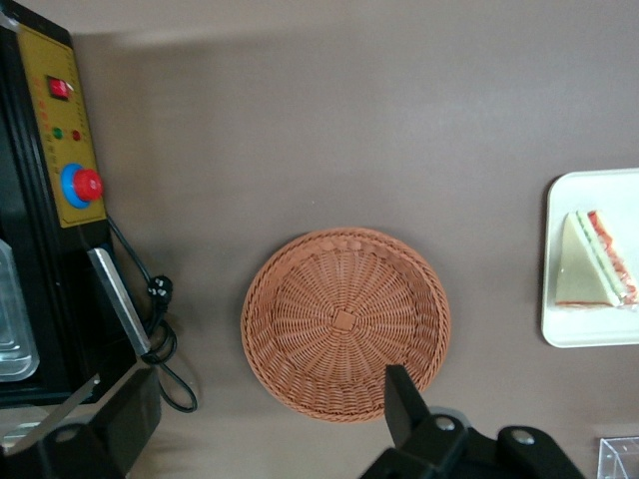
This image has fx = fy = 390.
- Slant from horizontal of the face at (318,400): 56°
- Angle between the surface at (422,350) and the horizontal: 58°
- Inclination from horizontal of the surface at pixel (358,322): 3°
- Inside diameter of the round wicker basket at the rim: 27 cm
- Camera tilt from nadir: 11°
